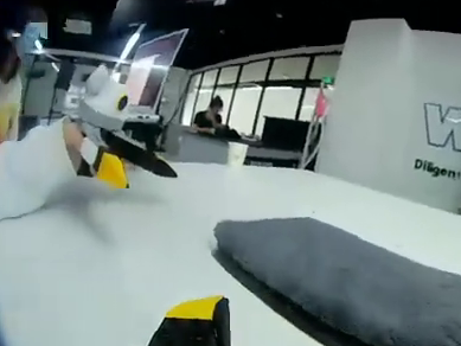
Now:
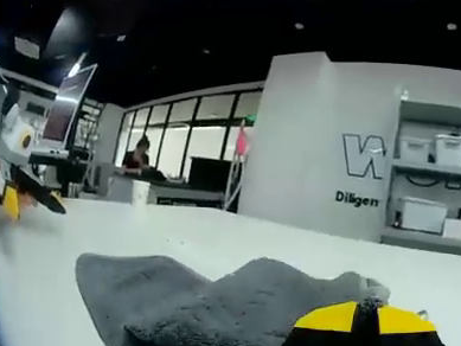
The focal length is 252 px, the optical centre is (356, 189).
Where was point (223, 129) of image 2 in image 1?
[298, 90]
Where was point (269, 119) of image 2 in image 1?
[348, 83]
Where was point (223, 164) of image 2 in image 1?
[299, 124]
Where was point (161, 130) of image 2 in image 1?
[231, 90]
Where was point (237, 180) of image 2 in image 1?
[316, 141]
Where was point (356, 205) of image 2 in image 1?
[433, 175]
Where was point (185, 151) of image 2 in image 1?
[257, 110]
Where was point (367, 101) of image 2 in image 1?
[450, 72]
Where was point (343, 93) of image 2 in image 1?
[425, 61]
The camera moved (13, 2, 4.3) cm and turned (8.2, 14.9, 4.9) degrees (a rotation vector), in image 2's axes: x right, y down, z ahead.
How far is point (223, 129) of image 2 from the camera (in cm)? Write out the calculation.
In image 1: (298, 90)
Lens distortion: too large to triangulate
Depth by eye ≈ 381.0 cm
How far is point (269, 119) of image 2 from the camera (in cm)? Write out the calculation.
In image 1: (348, 83)
Lens distortion: too large to triangulate
Depth by eye ≈ 281.6 cm
